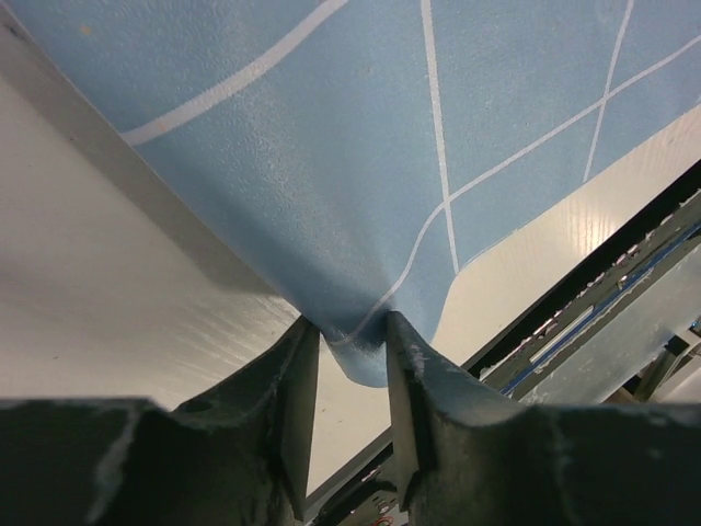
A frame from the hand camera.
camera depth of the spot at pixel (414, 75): 4.4 inches
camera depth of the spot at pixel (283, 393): 3.2 inches
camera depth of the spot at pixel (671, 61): 7.1 inches
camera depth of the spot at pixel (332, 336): 5.6 inches
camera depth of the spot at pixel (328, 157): 4.4 inches
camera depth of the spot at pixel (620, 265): 12.7 inches
